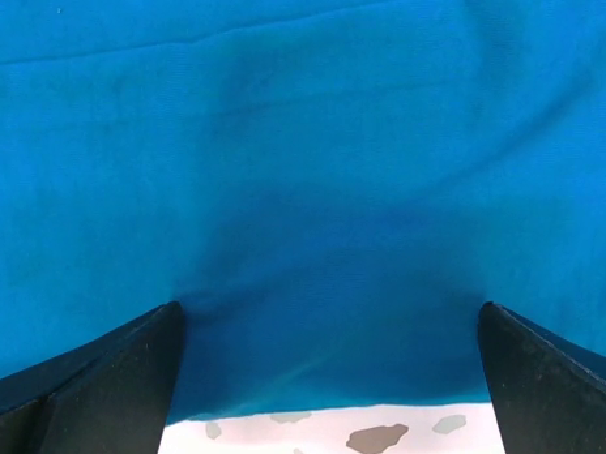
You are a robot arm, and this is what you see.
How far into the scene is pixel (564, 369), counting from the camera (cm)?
9.0 cm, roughly.

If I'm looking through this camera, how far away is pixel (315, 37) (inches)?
Close to 5.2 in.

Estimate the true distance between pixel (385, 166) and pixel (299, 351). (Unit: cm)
Around 6.1 cm.

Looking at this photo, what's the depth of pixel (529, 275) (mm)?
Its depth is about 150 mm.

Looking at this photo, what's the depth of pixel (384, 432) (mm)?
Its depth is about 169 mm.

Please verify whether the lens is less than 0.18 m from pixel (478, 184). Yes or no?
yes

